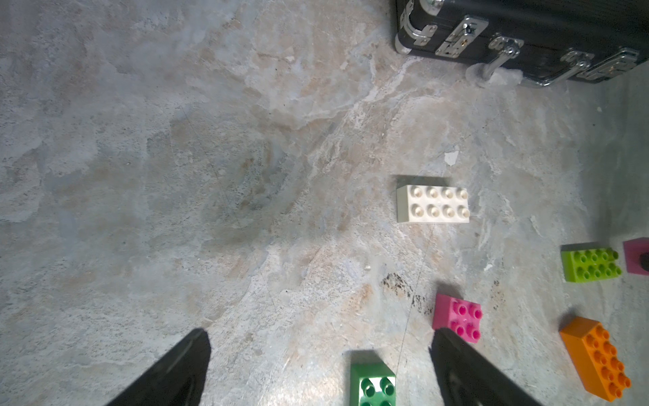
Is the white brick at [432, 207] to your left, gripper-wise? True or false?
False.
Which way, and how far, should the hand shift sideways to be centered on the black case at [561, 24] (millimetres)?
Right: 225 millimetres.
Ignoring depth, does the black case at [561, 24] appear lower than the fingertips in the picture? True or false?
False.
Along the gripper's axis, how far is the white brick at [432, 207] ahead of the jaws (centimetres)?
12.1 centimetres.
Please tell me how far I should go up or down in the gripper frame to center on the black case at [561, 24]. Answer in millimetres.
Up: 135 millimetres.
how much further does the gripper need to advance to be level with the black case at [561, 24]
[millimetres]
199 millimetres.
